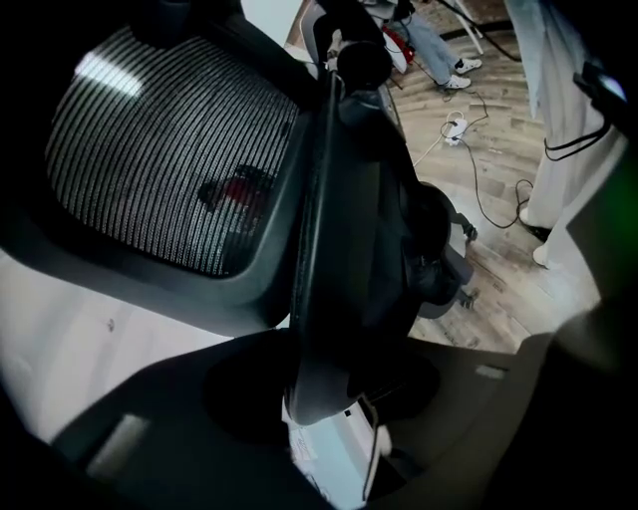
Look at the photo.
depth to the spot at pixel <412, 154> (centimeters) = 102.9
